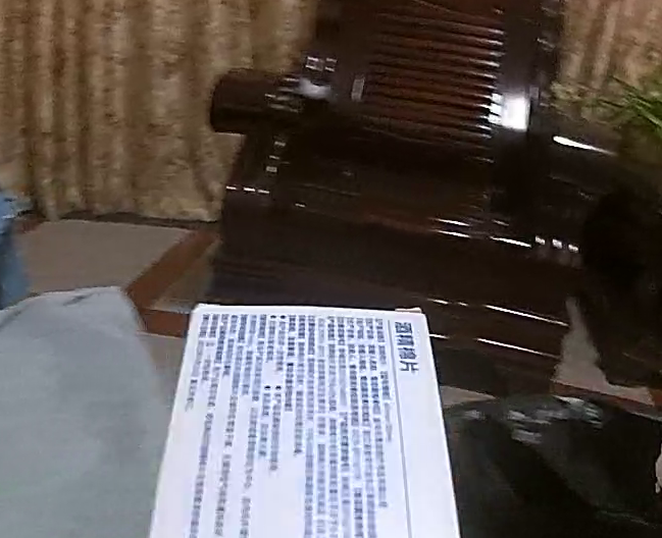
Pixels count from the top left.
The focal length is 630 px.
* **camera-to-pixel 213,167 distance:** 2.20 meters
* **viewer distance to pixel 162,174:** 2.23 meters
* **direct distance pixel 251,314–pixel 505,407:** 0.28 meters
